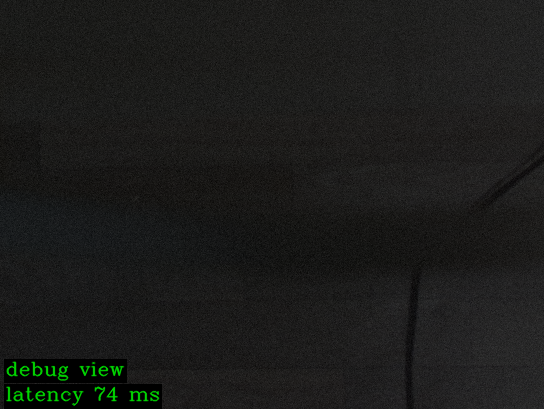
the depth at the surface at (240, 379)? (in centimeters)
Approx. 88.5 cm.
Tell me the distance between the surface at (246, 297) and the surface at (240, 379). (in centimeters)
Approx. 8.1 cm.
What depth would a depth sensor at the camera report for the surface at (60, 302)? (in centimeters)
Approx. 87.4 cm.
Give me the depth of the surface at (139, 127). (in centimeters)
Approx. 88.1 cm.
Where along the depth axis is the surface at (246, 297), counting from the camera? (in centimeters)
Approx. 88.5 cm.
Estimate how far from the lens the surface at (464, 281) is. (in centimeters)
Approx. 89.9 cm.
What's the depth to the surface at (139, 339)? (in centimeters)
Approx. 87.9 cm.
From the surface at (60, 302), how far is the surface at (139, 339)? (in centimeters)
Approx. 8.6 cm.
